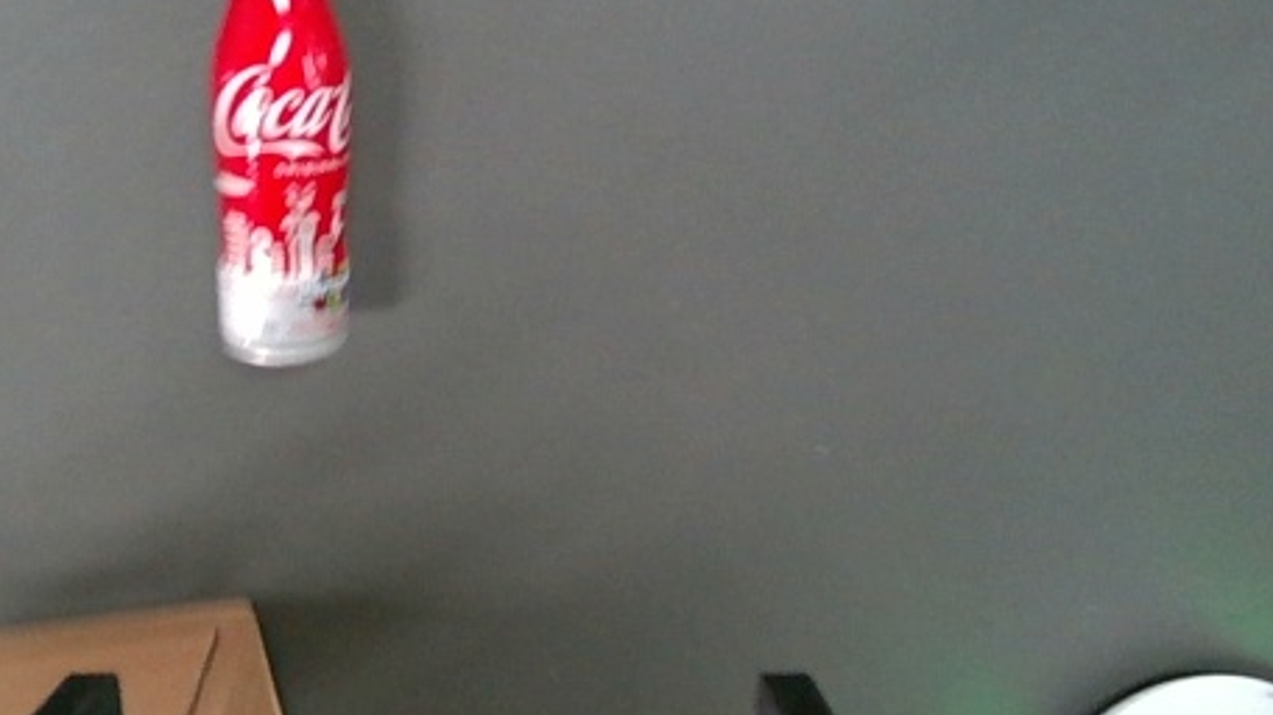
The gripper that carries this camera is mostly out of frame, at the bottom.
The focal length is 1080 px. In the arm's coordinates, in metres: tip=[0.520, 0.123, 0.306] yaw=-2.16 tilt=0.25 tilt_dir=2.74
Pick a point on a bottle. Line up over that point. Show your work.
Bottle: pixel (280, 87)
Spot straight below the gripper: (435, 178)
Error right in the picture: about -0.053 m
Error up in the picture: about 0.047 m
Picture right, in the arm's axes = (cos(yaw), sin(yaw)) = (cos(-2.16), sin(-2.16)) = (-0.556, -0.831)
Picture up, in the arm's axes = (-sin(yaw), cos(yaw)) = (0.831, -0.556)
Move = error right * picture right + error up * picture up = -0.053 * (-0.556, -0.831) + 0.047 * (0.831, -0.556) = (0.069, 0.018) m
Goal = tip + move = (0.520, 0.123) + (0.069, 0.018) = (0.589, 0.141) m
Distance to move = sqrt(0.069^2 + 0.018^2) = 0.071 m
Already lined up (within 0.02 m)? 0.071 >= 0.02, so no
